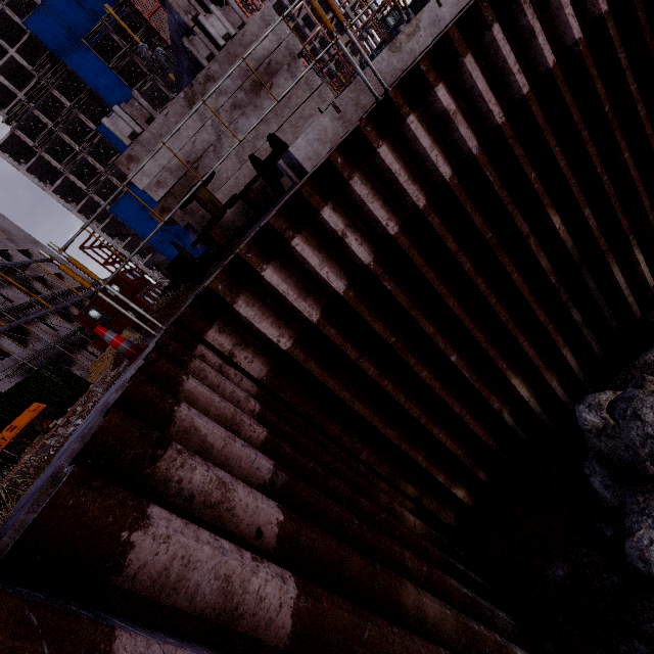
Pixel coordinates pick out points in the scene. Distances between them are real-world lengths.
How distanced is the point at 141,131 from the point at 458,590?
321 inches

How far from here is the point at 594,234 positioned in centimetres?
512

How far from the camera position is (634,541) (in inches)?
143

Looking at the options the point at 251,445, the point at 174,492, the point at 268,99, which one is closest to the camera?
the point at 174,492

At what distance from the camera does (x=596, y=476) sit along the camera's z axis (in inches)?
174

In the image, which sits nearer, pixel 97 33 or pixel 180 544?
pixel 180 544

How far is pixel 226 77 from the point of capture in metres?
3.48

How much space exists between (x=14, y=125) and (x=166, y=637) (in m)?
75.5

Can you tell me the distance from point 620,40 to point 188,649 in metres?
7.68

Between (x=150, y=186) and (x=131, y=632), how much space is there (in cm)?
662

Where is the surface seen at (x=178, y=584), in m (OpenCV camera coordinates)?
(-0.61, 1.05, 1.34)

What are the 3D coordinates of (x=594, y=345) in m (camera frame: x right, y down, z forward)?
(4.68, 0.33, 5.73)

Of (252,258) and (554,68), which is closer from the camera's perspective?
(252,258)

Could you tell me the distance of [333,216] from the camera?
390cm

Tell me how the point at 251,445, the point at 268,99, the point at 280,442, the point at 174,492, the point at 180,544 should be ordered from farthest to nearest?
the point at 268,99
the point at 280,442
the point at 251,445
the point at 174,492
the point at 180,544

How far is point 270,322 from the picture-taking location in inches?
159

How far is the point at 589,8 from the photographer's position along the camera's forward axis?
4250 mm

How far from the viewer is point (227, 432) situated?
2496 millimetres

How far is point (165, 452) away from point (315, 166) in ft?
12.0

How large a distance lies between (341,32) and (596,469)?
258ft

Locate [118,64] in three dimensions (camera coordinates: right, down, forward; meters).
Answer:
(-31.19, -39.13, 48.81)

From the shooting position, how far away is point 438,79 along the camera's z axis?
3.89 m

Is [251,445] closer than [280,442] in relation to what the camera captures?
Yes
